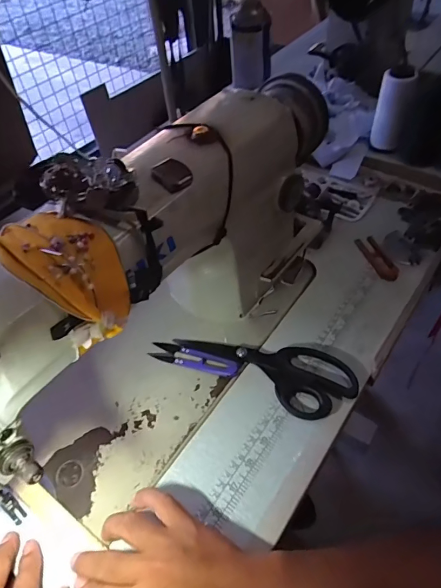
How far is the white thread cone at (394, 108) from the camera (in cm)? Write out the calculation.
Endpoints: (406, 65), (384, 152)
Real size ≈ 13.0 cm
Size in pixels = √((406 − 384)² + (152 − 65)²) = 90 px
Focal length ≈ 420 px
Distance from the camera = focal length × real size ÷ size in pixels = 420 × 13.0 ÷ 90 = 60.7 cm
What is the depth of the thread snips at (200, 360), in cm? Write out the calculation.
Endpoints: (152, 343), (241, 367)
Real size ≈ 10.1 cm
Size in pixels = √((241 − 152)² + (367 − 343)²) = 92 px
Distance from the camera = focal length × real size ÷ size in pixels = 420 × 10.1 ÷ 92 = 46.1 cm
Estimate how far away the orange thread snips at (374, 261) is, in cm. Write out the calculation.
Endpoints: (358, 239), (393, 281)
Real size ≈ 7.2 cm
Size in pixels = √((393 − 358)² + (281 − 239)²) = 55 px
Distance from the camera = focal length × real size ÷ size in pixels = 420 × 7.2 ÷ 55 = 55.0 cm
